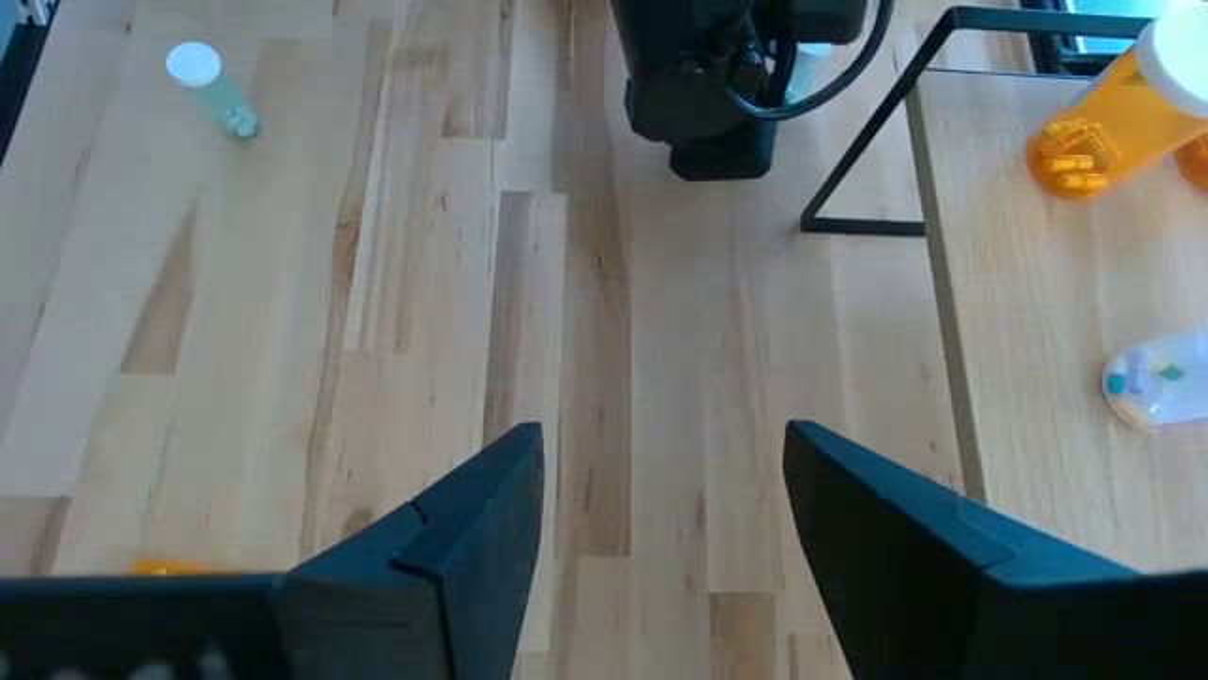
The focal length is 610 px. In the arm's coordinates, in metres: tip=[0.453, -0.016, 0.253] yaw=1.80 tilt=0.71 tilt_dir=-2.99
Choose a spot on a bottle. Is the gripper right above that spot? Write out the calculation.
Bottle: pixel (1139, 114)
Spot straight below the gripper: (609, 529)
Gap right in the picture ~ 0.182 m
Gap up in the picture ~ 0.133 m
Picture right, in the arm's axes = (cos(yaw), sin(yaw)) = (cos(1.80), sin(1.80)) = (-0.227, 0.974)
Picture up, in the arm's axes = (-sin(yaw), cos(yaw)) = (-0.974, -0.227)
Move = gap right * picture right + gap up * picture up = 0.182 * (-0.227, 0.974) + 0.133 * (-0.974, -0.227) = (-0.171, 0.147) m
Target = tip + move = (0.453, -0.016) + (-0.171, 0.147) = (0.282, 0.131) m
Distance to move = sqrt((-0.171)**2 + 0.147**2) = 0.225 m
Lined up (within 0.02 m)? 0.225 >= 0.02, so no
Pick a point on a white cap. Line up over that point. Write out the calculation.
White cap: pixel (195, 63)
Spot straight below the gripper: (609, 529)
Gap right in the picture ~ -0.244 m
Gap up in the picture ~ 0.251 m
Picture right, in the arm's axes = (cos(yaw), sin(yaw)) = (cos(1.80), sin(1.80)) = (-0.227, 0.974)
Picture up, in the arm's axes = (-sin(yaw), cos(yaw)) = (-0.974, -0.227)
Move = gap right * picture right + gap up * picture up = -0.244 * (-0.227, 0.974) + 0.251 * (-0.974, -0.227) = (-0.189, -0.295) m
Target = tip + move = (0.453, -0.016) + (-0.189, -0.295) = (0.264, -0.311) m
Distance to move = sqrt((-0.189)**2 + (-0.295)**2) = 0.350 m
Lined up already (within 0.02 m)? 0.350 >= 0.02, so no
